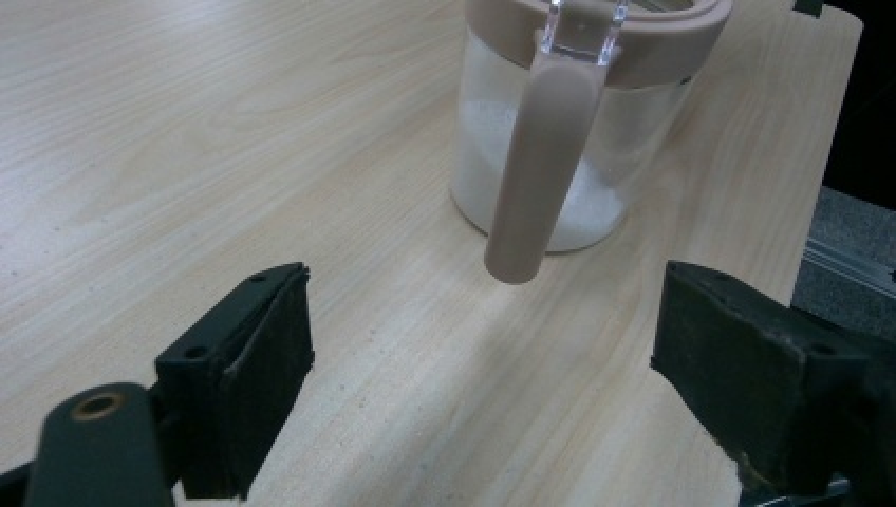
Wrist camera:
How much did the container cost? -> The photo doesn't show what the container cost, so I can't tell.
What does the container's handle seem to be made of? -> Beige plastic
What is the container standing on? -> Table
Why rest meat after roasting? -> Resting lets the juices settle back through the meat, so less runs out when it's carved.
Would a 0.75 centimeters slot accommodate the beige handle at (539, 172) widthwise? -> no
